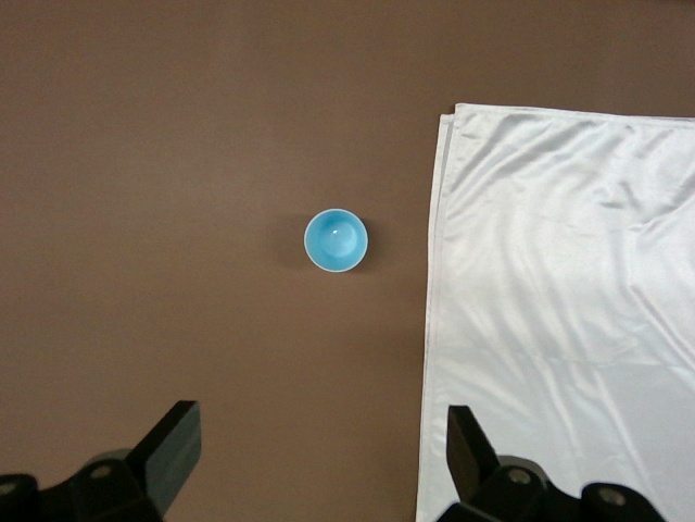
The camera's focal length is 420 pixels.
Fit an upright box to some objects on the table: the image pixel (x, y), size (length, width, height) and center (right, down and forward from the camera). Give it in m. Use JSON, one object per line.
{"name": "blue bowl", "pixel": [336, 239], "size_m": [0.082, 0.078, 0.045], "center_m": [-0.013, -0.028, 0.571]}

